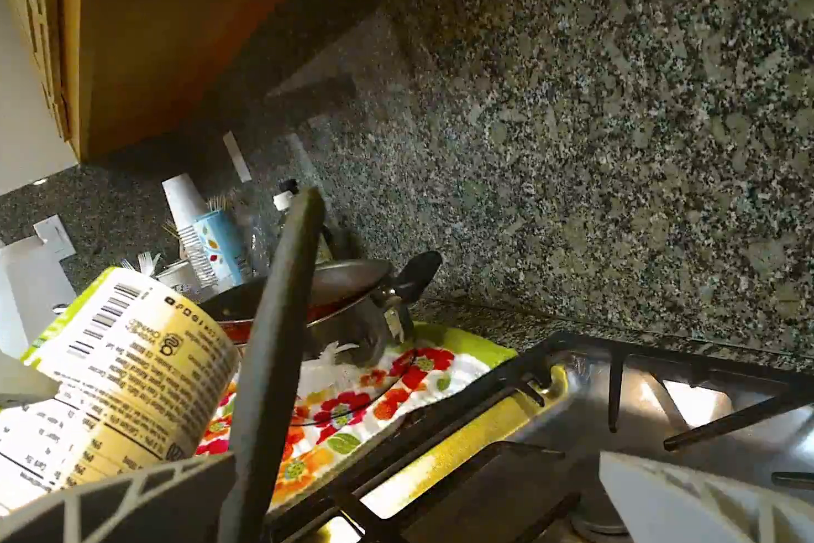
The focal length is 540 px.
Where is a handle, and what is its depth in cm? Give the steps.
Location: (271, 385)
Edges: (238, 380), (295, 391)
Span in the image = √((295 − 238)² + (391 − 380)²) = 58 px
Physical span ≈ 1.8 cm
Depth = focal length × physical span / span in the image = 540 × 1.8 / 58 = 16.8 cm
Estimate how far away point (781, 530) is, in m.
0.069
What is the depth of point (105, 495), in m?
0.079
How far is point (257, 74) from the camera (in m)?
0.897
